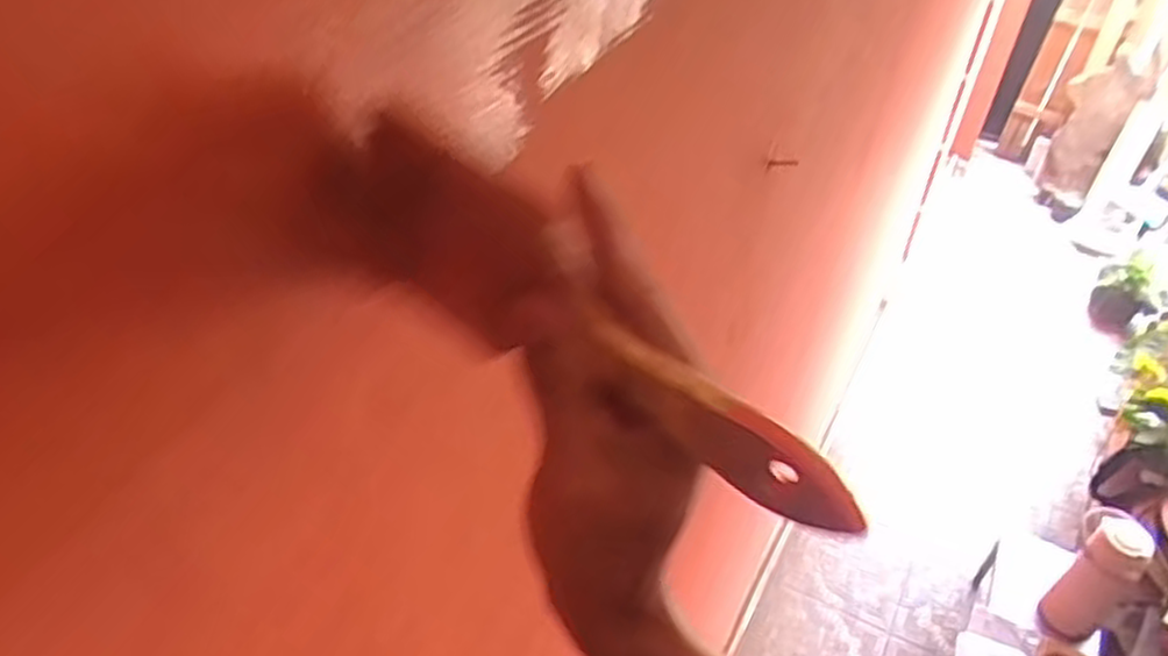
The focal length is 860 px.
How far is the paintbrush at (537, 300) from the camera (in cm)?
27.2
